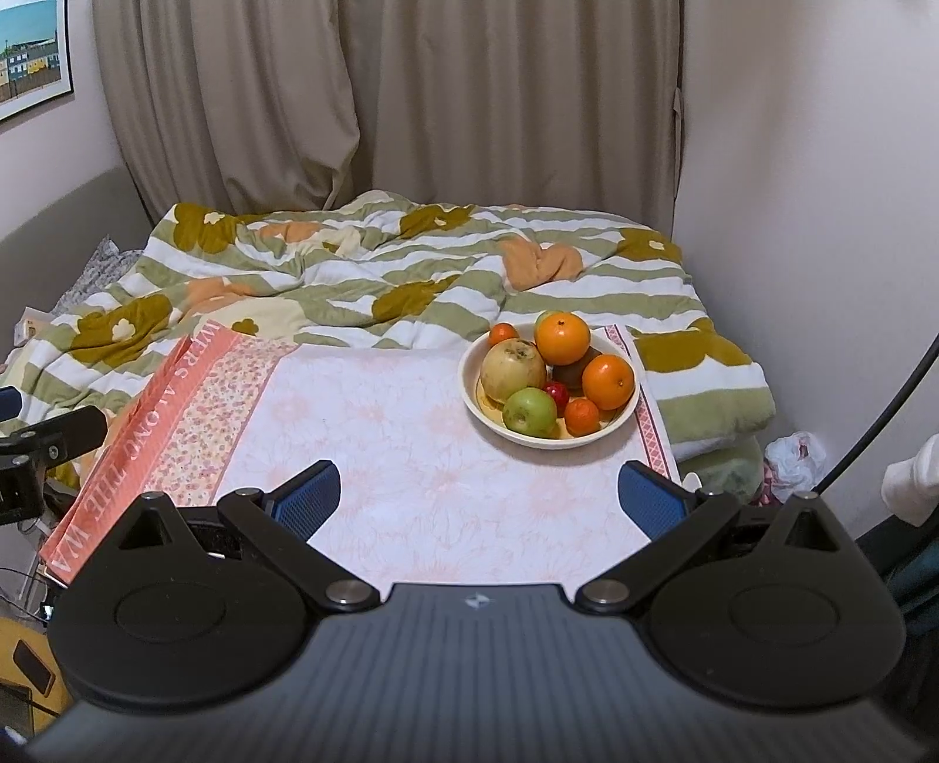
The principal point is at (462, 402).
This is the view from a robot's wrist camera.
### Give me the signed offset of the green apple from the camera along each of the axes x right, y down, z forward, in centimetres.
(5.1, 4.7, 41.3)

